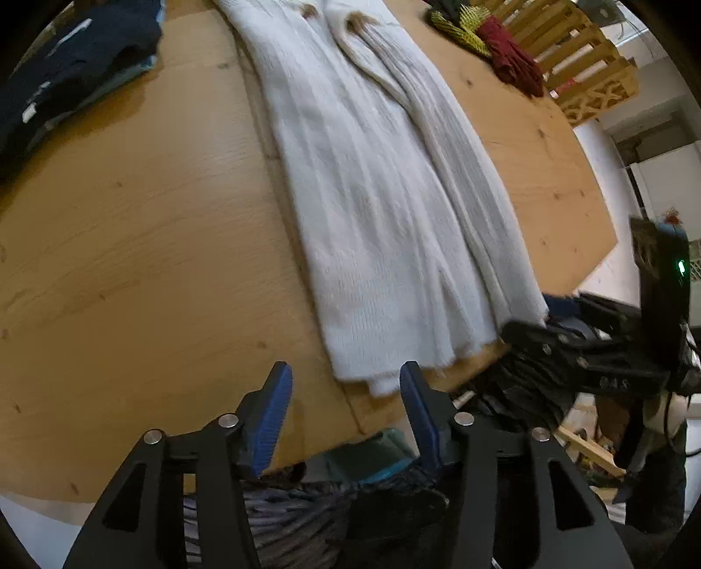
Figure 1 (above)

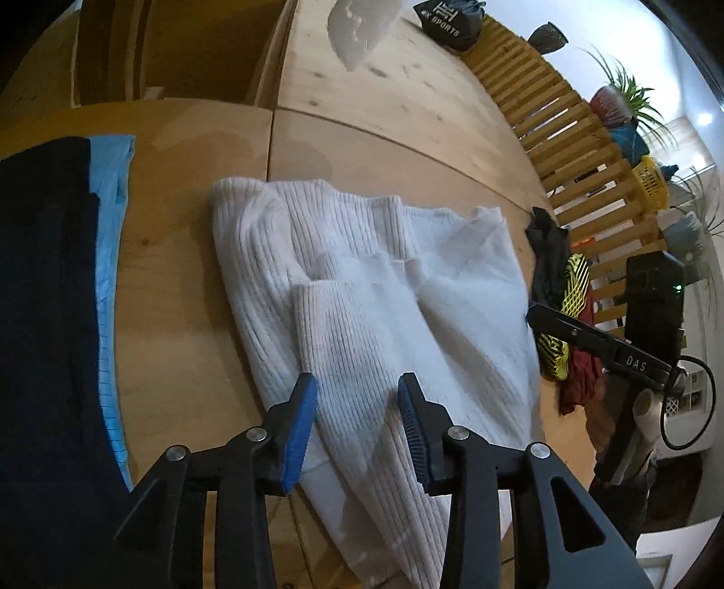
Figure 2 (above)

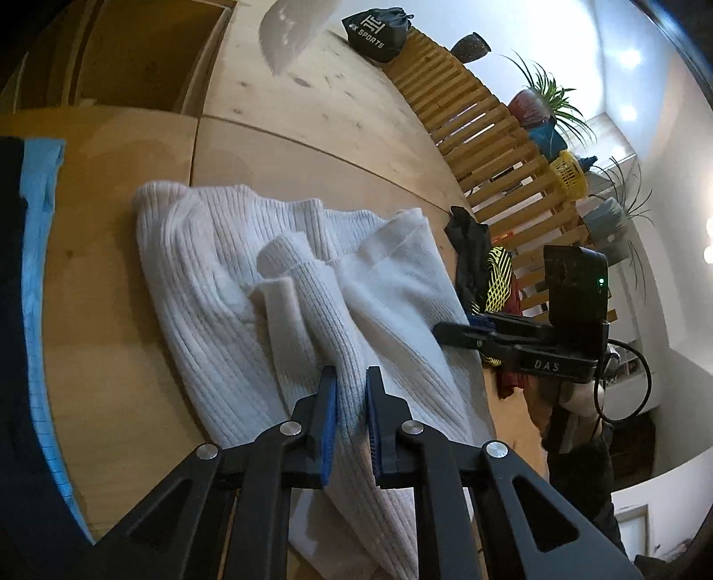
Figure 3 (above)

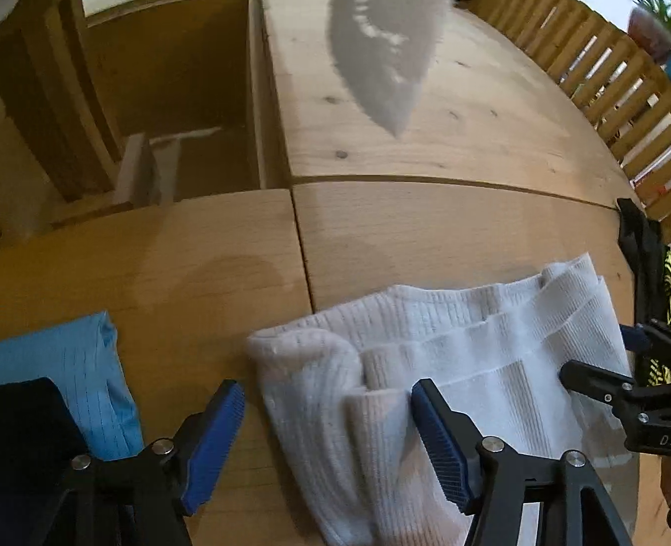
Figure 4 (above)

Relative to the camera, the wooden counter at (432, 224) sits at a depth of 192mm.
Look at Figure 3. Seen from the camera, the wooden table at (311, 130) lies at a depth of 276mm.
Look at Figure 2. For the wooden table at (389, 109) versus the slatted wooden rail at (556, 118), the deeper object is the slatted wooden rail.
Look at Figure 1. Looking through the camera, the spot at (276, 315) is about 175mm away.
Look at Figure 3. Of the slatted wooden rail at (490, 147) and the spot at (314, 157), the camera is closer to the spot at (314, 157).
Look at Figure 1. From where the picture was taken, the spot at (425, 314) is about 191mm away.
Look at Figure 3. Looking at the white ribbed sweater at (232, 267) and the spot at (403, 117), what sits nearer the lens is the white ribbed sweater at (232, 267).
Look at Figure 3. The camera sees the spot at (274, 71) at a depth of 277mm.
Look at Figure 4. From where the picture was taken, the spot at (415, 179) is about 210mm away.
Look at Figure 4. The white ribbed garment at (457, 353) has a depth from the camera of 142mm.
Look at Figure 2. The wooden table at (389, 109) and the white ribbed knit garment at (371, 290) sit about 261mm from each other.
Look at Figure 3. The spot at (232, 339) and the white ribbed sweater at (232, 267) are 47mm apart.
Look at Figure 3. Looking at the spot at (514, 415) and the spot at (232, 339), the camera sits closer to the spot at (232, 339).
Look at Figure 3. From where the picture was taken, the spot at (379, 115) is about 462mm away.
